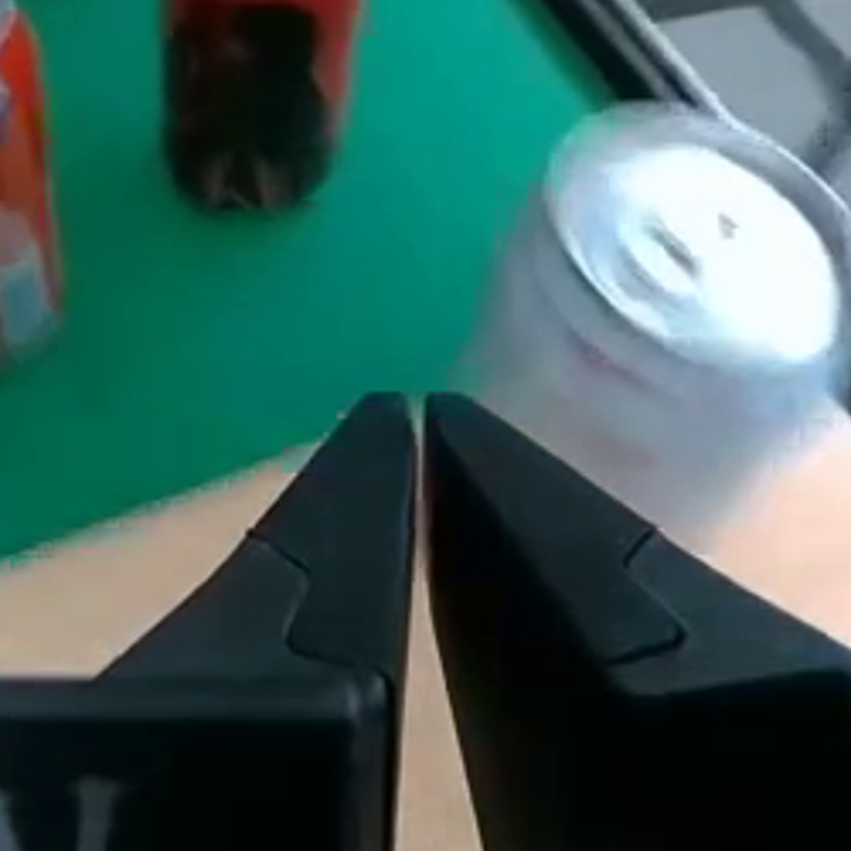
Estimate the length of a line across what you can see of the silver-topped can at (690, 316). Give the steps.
True size ≈ 6.3 cm
Edges: (531, 204), (831, 416)
Apparent size = sqrt((831 - 531)^2 + (416 - 204)^2) = 367 px
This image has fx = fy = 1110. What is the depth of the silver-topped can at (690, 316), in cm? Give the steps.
Distance = focal length * true size / apparent size = 1110 * 6.3 / 367 = 19.1 cm
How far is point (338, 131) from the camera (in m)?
0.383
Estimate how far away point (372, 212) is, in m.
0.402
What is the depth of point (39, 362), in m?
0.350
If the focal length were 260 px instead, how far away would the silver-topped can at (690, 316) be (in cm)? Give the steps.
Distance = focal length * true size / apparent size = 260 * 6.3 / 367 = 4.5 cm
